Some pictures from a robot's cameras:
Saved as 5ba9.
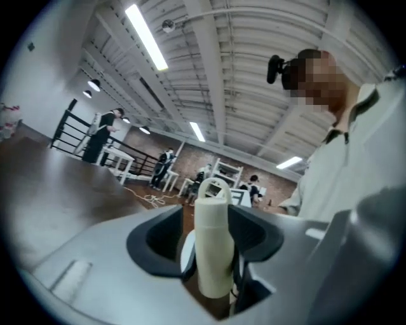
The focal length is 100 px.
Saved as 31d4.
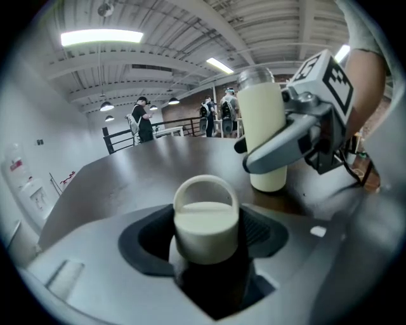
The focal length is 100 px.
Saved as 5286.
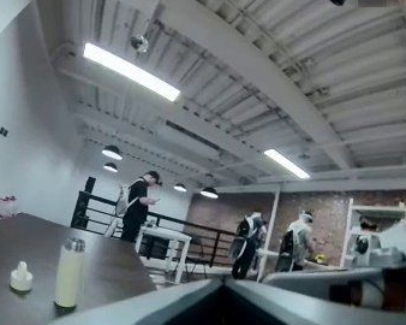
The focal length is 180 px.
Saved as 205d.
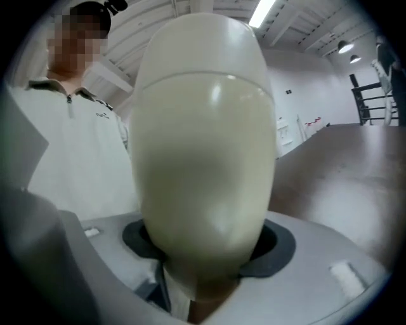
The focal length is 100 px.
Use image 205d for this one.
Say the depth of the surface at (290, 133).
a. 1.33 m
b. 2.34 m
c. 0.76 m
a.
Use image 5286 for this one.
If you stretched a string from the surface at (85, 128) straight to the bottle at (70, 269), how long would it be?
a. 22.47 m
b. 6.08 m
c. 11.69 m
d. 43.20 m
b.
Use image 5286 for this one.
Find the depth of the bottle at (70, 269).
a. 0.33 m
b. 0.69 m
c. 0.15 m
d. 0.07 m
a.
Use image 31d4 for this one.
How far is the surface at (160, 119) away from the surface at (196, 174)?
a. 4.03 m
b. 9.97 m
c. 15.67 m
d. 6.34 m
d.
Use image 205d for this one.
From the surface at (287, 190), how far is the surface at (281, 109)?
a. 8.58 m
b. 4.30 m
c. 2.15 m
c.
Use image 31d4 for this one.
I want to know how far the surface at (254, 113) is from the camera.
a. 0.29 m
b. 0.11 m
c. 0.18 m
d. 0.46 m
b.
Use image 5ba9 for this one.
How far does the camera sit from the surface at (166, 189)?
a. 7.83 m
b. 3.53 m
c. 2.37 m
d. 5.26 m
b.
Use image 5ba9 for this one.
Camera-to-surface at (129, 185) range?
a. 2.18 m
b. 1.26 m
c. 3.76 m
a.
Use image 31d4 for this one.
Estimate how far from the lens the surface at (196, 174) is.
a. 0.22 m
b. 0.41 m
a.
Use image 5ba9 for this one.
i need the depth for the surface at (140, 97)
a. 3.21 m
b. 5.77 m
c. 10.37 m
a.
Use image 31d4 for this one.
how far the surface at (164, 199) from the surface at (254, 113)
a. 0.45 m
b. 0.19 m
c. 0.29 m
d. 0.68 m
b.
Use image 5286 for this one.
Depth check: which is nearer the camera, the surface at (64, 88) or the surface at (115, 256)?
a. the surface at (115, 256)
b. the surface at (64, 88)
a.
